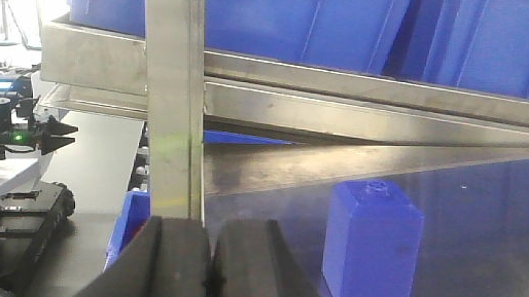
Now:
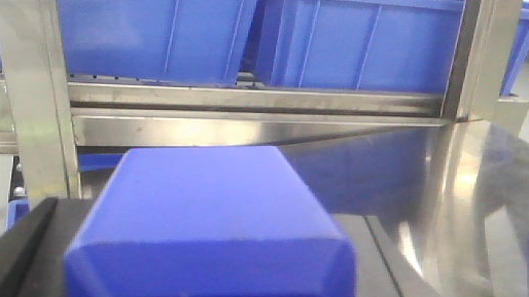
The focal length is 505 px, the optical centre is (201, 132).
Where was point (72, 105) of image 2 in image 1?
[205, 73]
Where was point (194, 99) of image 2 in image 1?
[333, 83]
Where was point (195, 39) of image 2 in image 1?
[339, 25]
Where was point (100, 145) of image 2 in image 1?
[228, 117]
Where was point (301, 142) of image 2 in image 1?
[455, 146]
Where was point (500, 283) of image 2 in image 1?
out of view
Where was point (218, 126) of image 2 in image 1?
[358, 114]
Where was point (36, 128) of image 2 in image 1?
[168, 89]
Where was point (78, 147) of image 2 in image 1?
[206, 116]
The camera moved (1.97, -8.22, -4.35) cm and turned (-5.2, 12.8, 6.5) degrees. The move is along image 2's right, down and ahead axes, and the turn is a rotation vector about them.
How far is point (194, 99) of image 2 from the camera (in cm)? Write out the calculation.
In image 1: (333, 83)
Lens distortion: small
Corrected for the turn = (333, 83) rotated by (5.2, -12.8, -6.5) degrees = (210, 30)
Shift in y = 30 - 99 = -69 px
Pixels from centre = 30 - 132 = -102 px
Depth = (focal length · move down - pixels from centre · move ahead) / shift = (505 · (-8.22) - (-102) · (-4.35)) / (-69) = (-4151.1 - 443.7) / (-69) = -4594.8 / (-69) = 66.6 cm
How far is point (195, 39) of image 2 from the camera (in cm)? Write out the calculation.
In image 1: (339, 25)
Lens distortion: small
Corrected for the turn = (339, 25) rotated by (5.2, -12.8, -6.5) degrees = (210, -28)
Shift in y = -28 - 39 = -67 px
Pixels from centre = -28 - 132 = -160 px
Depth = (focal length · move down - pixels from centre · move ahead) / shift = (505 · (-8.22) - (-160) · (-4.35)) / (-67) = (-4151.1 - 696) / (-67) = -4847.1 / (-67) = 72.3 cm
